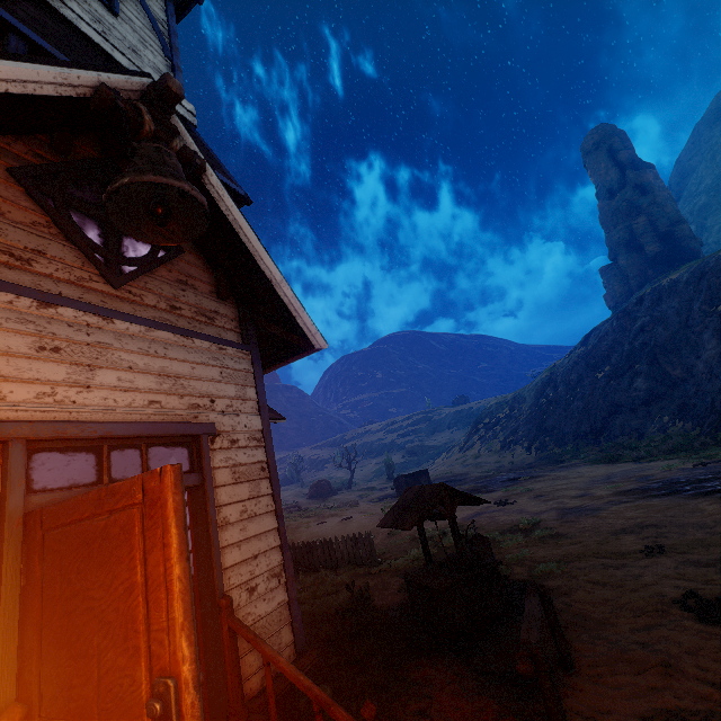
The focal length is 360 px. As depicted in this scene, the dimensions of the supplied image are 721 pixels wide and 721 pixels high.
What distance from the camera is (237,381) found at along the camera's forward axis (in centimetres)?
498

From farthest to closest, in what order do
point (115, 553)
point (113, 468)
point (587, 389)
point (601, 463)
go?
1. point (587, 389)
2. point (601, 463)
3. point (113, 468)
4. point (115, 553)

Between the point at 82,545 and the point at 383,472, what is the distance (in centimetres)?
6404

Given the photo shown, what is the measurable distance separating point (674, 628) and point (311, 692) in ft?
16.3

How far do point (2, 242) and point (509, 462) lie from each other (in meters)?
37.1

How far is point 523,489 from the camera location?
62.0 feet

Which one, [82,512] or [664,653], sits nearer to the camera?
[82,512]

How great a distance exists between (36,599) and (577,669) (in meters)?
5.69

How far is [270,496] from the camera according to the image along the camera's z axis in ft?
15.8

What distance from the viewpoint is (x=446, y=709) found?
4.29 meters

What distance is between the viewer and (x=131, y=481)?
213 cm

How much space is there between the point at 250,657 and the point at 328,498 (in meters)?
38.9

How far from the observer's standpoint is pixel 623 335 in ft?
120

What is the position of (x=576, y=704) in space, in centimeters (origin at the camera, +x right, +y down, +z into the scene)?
(232, 371, 388)

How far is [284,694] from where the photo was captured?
4113mm

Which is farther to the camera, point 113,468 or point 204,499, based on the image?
point 113,468

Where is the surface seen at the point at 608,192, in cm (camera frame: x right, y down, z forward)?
(3611, -2448, 5241)

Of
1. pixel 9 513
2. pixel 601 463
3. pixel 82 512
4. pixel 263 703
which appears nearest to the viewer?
pixel 82 512

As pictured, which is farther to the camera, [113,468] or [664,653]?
[113,468]

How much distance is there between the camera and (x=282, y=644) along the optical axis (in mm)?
4172

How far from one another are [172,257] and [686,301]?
40.5 meters

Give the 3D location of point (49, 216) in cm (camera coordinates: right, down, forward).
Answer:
(-309, -143, 358)

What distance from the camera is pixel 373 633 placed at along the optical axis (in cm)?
673
